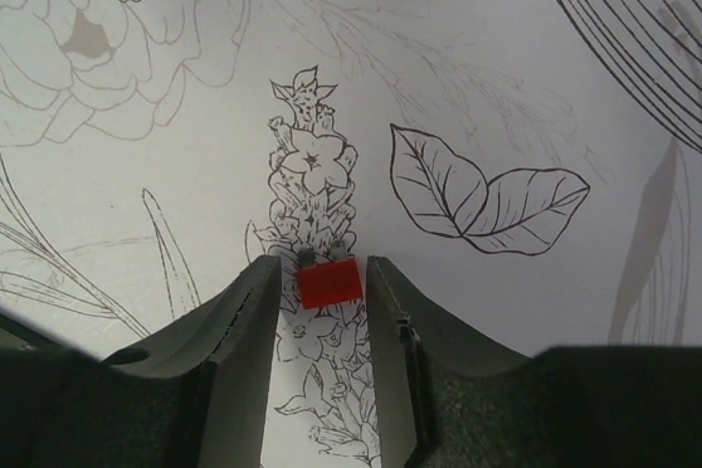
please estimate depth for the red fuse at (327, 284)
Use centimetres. 15.1 cm
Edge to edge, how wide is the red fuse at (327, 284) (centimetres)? 1.3 cm
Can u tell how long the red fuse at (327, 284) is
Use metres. 0.018 m
